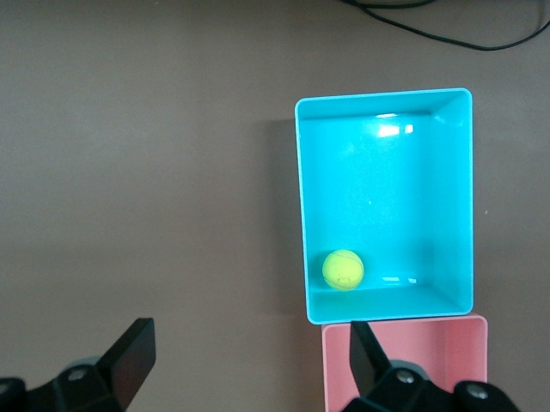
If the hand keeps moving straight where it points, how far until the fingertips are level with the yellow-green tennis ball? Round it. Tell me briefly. 34 centimeters in the pointing direction.
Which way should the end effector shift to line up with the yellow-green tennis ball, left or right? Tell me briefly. Right, judging by the image.
